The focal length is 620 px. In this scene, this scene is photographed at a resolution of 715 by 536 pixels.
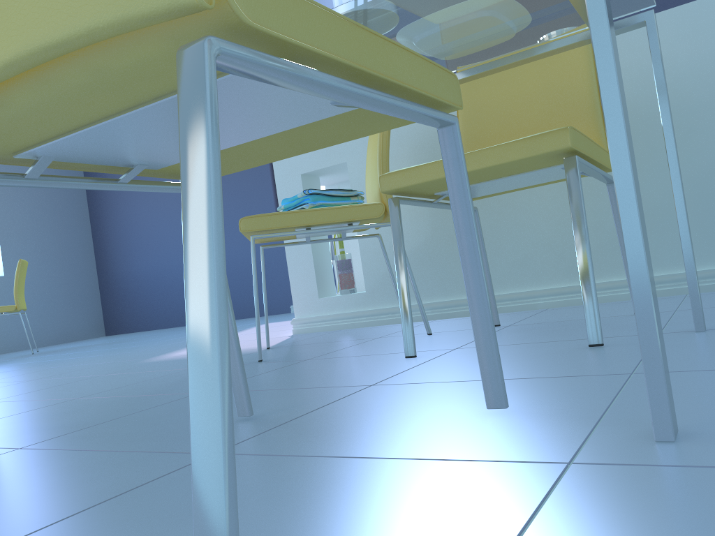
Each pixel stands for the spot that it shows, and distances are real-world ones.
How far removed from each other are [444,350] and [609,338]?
33 centimetres

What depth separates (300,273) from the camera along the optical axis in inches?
96.6

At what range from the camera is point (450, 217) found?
2.11 meters

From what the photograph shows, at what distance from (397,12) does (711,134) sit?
1.16m

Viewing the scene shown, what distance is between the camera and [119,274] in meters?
6.39

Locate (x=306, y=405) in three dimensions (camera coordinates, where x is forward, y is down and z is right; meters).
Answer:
(0.90, 0.20, -0.07)

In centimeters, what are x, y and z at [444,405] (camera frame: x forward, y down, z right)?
(77, 17, 11)

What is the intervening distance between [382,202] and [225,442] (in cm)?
146

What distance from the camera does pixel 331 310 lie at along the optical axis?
7.83 ft

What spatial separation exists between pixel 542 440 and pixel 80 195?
679 cm

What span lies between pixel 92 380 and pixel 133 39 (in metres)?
1.60

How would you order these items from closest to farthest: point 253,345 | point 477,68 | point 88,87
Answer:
point 88,87, point 477,68, point 253,345

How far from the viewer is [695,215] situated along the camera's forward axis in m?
1.73

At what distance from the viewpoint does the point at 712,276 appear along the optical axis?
171 centimetres

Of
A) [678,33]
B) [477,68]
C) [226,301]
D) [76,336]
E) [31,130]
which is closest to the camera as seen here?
[226,301]

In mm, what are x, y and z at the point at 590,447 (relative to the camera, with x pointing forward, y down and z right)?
(521, 151, 196)

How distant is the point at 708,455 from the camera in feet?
1.51

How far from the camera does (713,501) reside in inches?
15.0

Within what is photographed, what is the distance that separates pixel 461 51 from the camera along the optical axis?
1192mm

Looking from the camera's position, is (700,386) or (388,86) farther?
(700,386)

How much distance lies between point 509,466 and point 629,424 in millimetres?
144

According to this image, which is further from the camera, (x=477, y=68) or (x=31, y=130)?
(x=477, y=68)

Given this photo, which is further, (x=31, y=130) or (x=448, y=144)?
(x=448, y=144)
